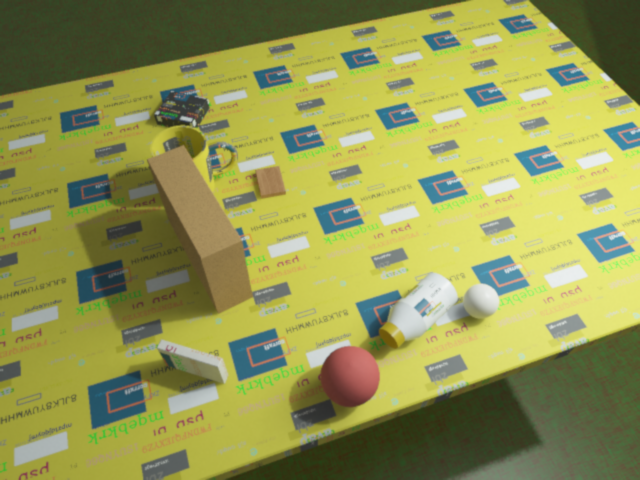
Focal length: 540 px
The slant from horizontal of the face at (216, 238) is 0 deg.
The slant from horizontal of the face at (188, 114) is 0 deg.
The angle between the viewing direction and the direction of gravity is 36 deg.
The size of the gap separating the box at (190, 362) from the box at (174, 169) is 7.1 centimetres.
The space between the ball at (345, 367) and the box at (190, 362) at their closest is 10.9 centimetres.
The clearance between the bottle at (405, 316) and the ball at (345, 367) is 3.5 centimetres.
